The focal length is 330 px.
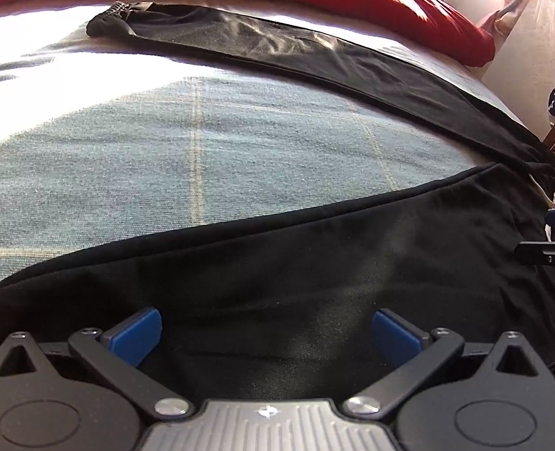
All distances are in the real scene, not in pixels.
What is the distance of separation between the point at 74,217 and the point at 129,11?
0.365m

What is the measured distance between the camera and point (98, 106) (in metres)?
0.223

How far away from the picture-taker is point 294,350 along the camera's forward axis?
0.490 ft

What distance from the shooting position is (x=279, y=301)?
16.3 cm

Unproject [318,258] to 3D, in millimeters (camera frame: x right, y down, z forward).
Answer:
(24, 19, 186)

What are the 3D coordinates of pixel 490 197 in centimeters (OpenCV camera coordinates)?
(23.8, -3.3, 30.6)

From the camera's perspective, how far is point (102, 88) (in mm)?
241

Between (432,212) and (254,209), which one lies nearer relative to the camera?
(254,209)

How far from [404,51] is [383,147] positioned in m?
0.470

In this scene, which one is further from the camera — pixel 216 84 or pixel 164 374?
pixel 216 84

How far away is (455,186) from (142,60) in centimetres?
34.2

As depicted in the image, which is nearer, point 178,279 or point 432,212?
point 178,279

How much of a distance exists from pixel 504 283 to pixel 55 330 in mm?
319

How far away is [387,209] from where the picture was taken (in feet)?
0.757

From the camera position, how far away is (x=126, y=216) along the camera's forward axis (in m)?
0.172

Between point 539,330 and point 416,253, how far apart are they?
0.519 feet

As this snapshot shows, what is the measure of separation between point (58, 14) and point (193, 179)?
0.441 meters

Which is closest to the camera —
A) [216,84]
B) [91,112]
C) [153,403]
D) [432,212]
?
[153,403]

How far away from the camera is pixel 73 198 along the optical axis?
167 mm

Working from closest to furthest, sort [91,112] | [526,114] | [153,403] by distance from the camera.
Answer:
[153,403] < [91,112] < [526,114]

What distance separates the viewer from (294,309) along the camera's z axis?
163mm

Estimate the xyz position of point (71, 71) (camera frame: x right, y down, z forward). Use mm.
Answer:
(-200, -153, 247)

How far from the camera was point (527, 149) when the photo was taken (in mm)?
496
